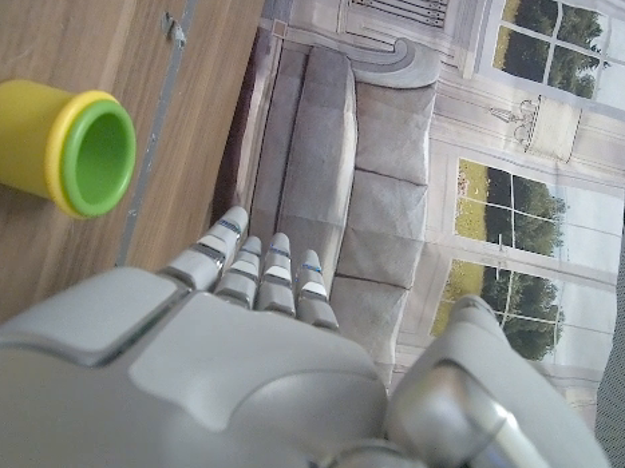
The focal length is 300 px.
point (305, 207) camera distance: 547 millimeters
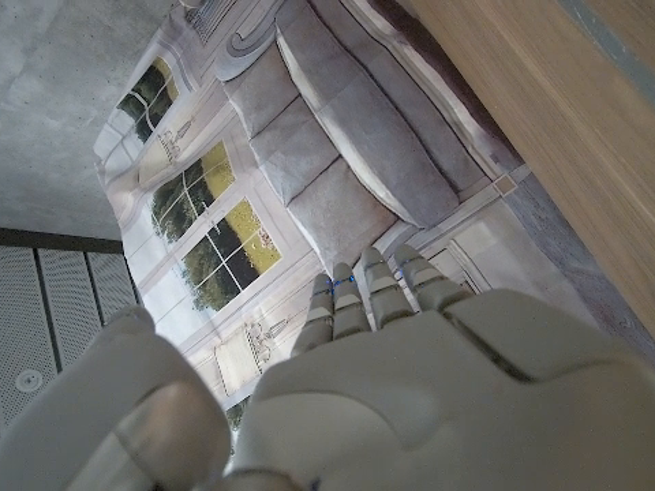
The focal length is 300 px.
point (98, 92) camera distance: 917 millimeters
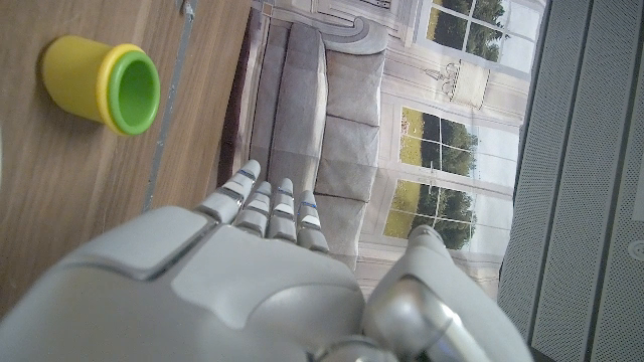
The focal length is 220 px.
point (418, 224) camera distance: 624 millimeters
